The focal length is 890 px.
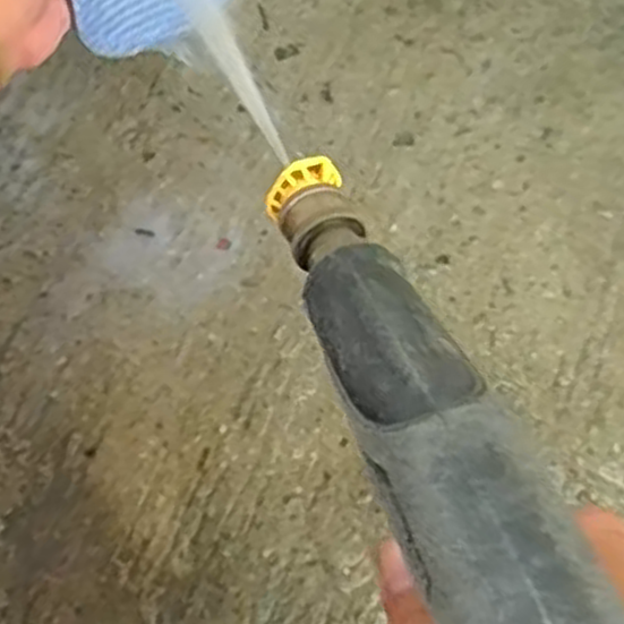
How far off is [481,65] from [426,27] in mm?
46

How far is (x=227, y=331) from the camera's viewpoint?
22.30 inches

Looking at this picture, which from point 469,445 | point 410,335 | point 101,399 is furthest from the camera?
point 101,399

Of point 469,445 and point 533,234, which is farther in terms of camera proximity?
point 533,234

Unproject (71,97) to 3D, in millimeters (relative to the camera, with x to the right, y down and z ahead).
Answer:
(-162, -144, 584)

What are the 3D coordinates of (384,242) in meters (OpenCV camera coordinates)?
(0.048, -0.046, 0.590)

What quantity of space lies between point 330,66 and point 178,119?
0.362 feet

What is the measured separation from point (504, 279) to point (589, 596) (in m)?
0.426

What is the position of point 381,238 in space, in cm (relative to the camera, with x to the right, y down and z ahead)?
(4.6, -4.9, 59.2)

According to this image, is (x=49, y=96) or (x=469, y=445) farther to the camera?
(x=49, y=96)

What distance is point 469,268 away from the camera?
58.1 cm

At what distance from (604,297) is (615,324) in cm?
1.8

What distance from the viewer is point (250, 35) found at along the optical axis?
0.599m

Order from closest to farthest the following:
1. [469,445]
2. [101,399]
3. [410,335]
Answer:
[469,445]
[410,335]
[101,399]

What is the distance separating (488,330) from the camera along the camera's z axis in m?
0.575

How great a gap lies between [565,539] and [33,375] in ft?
1.459

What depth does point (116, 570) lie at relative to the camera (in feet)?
1.797

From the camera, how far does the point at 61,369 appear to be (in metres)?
0.561

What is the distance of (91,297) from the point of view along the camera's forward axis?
56.6 centimetres

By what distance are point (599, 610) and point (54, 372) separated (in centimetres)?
44.9

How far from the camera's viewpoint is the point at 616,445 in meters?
0.566

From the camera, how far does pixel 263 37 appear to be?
1.969 feet
